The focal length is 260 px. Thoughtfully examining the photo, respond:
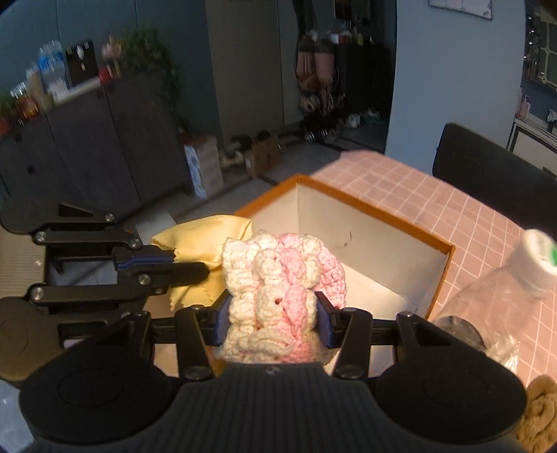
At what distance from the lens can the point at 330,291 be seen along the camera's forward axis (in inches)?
5.47

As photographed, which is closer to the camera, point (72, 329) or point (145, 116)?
point (72, 329)

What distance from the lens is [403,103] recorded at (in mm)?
1594

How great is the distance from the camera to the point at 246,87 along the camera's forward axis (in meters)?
2.093

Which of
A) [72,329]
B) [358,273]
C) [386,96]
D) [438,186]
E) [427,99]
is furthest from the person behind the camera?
[386,96]

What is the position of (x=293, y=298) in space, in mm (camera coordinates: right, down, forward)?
(8, 29, 115)

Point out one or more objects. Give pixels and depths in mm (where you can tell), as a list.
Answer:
- open orange-rimmed box (379, 214): 278 mm
- clear plastic bottle (504, 278)
- pink checked tablecloth (434, 194): 488 mm

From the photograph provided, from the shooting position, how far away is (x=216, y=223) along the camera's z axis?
0.189 m

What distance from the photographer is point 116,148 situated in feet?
4.287

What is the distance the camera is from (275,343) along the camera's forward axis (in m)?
0.105

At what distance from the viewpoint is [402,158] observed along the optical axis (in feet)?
6.099

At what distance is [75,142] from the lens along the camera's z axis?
1087 millimetres

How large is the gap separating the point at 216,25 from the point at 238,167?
1.255m

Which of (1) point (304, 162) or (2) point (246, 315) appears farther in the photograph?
(1) point (304, 162)

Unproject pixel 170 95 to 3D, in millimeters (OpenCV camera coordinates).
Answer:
(-681, -882, 1397)

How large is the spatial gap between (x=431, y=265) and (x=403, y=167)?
15.86 inches

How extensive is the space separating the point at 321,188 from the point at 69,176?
5.076 ft

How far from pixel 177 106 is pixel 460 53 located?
75.55 inches
